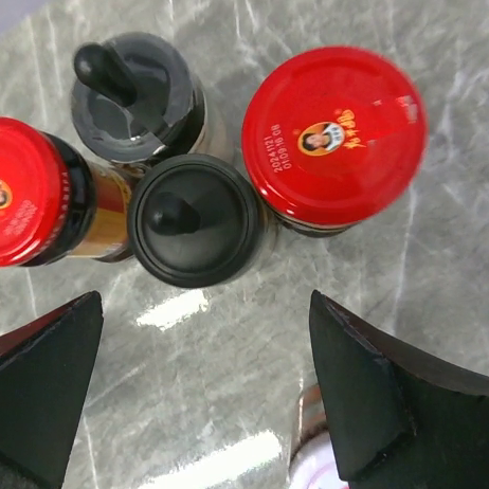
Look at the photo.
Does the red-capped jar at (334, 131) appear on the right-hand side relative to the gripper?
yes
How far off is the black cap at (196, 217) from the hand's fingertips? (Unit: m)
about 0.042m
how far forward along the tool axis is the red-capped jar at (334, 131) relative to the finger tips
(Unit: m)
about 0.048m
